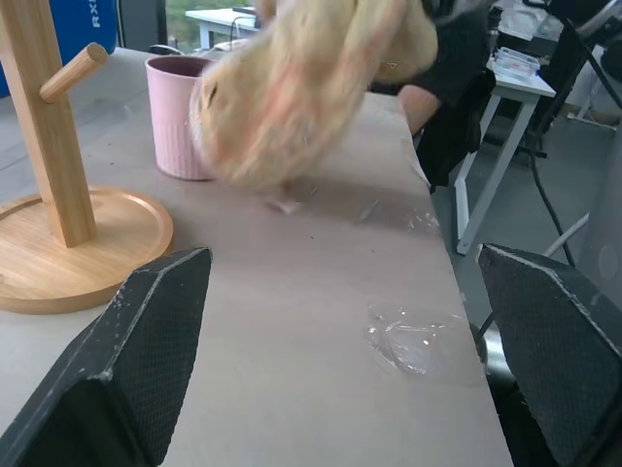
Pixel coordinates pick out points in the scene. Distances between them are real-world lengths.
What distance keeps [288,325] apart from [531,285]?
0.172 metres

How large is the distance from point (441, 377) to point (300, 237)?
0.146 m

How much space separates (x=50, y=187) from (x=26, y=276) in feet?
0.178

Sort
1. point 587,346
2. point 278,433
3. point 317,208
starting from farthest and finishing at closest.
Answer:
point 317,208, point 278,433, point 587,346

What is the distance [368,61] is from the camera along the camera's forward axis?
205 millimetres

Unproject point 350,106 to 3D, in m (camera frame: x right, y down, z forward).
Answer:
(0.022, -0.072, 0.215)

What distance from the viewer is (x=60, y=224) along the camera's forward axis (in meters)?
0.236

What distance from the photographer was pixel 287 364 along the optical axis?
211 millimetres

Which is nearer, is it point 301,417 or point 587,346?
point 587,346

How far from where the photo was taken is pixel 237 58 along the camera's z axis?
0.729 feet

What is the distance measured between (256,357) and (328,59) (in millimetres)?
168

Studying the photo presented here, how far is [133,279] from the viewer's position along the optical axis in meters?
0.072

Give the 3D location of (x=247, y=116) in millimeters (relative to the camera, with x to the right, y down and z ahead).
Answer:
(-39, -72, 231)

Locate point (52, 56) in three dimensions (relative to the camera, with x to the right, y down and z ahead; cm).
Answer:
(-13.1, -9.0, 19.2)

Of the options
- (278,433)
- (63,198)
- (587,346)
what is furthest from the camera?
(63,198)

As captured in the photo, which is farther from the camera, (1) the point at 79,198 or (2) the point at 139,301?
(1) the point at 79,198

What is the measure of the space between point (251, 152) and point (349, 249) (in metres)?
0.114

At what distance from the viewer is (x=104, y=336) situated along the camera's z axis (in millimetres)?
61

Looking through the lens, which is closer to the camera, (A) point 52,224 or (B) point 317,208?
(A) point 52,224

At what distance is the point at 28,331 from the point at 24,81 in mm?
131

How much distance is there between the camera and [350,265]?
289 millimetres

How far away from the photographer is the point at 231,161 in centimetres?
24.3

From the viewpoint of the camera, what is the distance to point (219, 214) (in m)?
0.319
